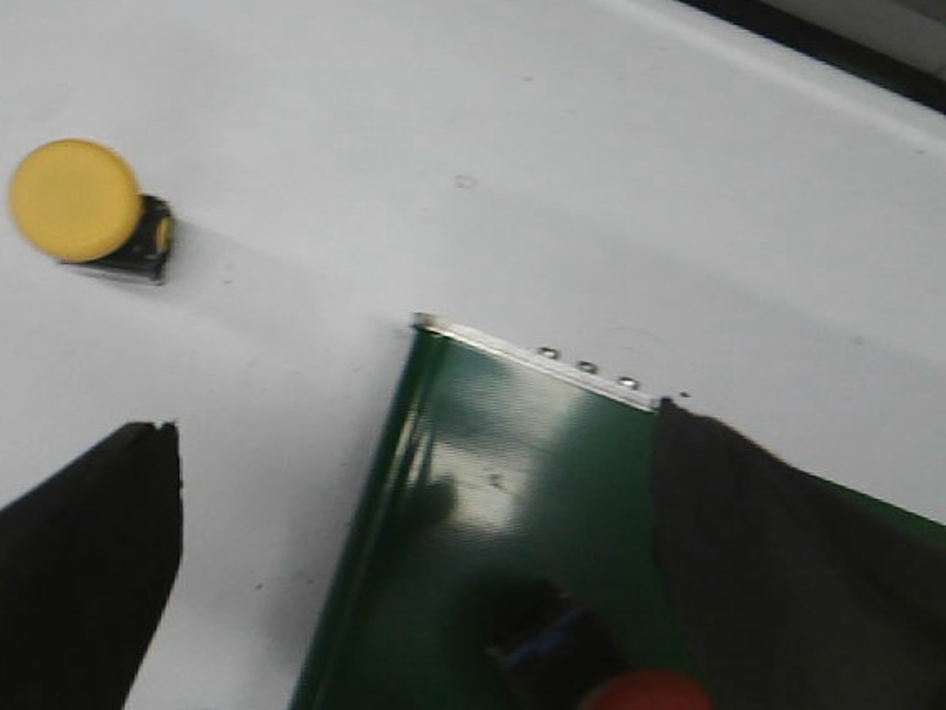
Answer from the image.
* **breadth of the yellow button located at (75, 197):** 1.5 in
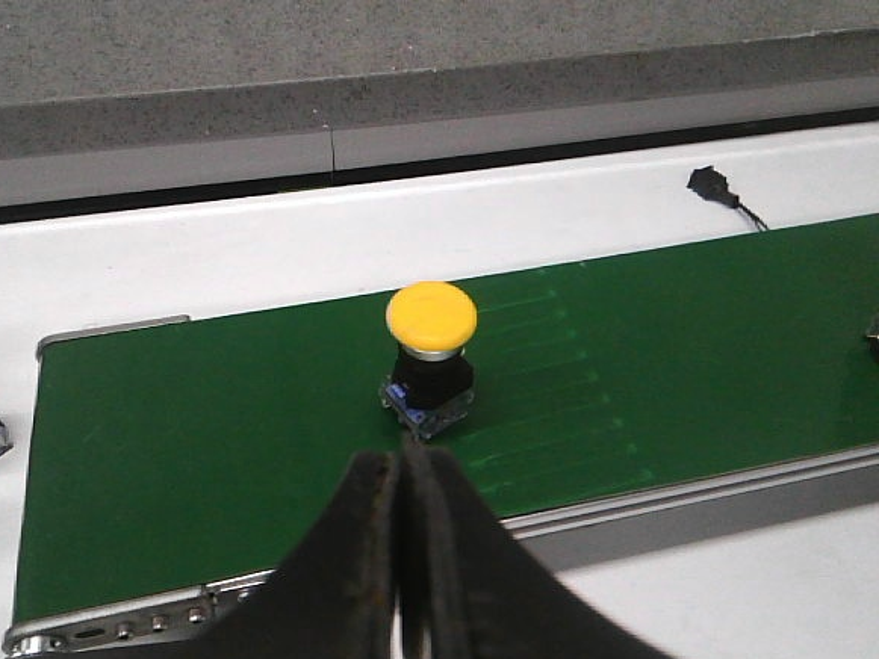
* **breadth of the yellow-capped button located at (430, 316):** 1.5 in
